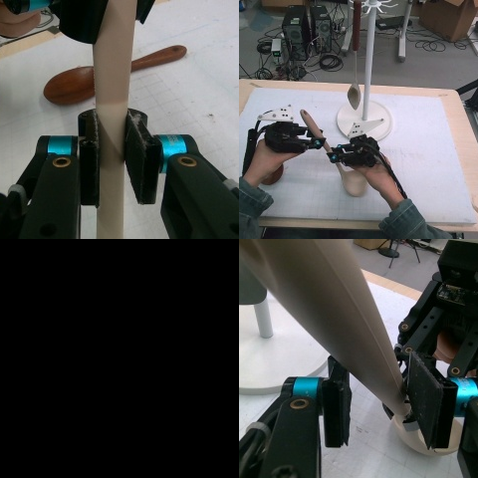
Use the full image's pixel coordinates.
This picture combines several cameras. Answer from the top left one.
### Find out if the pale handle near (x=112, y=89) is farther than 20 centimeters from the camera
No.

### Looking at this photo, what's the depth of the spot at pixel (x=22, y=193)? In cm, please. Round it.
About 6 centimeters.

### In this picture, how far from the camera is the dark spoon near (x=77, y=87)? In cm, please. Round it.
About 30 centimeters.

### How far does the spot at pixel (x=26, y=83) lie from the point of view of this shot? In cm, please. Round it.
About 34 centimeters.

